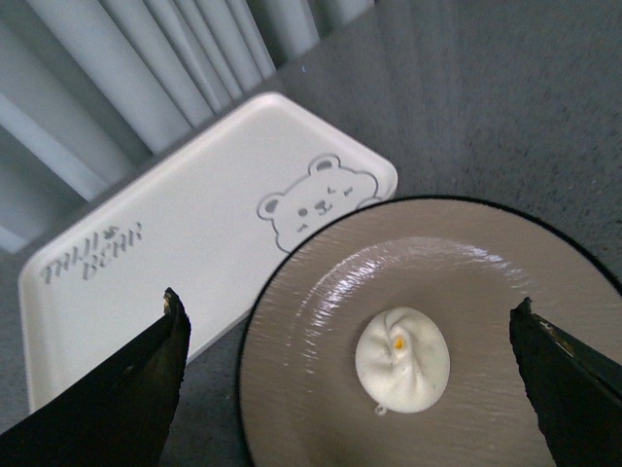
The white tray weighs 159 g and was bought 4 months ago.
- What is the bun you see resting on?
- The bun is resting on the round brown plate.
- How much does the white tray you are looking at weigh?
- The white tray weighs 159 g.
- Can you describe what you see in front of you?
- I see a small white bun with a yellowish spot on top sitting on a round brown plate, next to a white tray with a bear drawing, on a dark surface between my two black gripper fingers.
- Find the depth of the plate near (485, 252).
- 9.8 inches, roughly.
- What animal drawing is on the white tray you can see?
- A bear's face
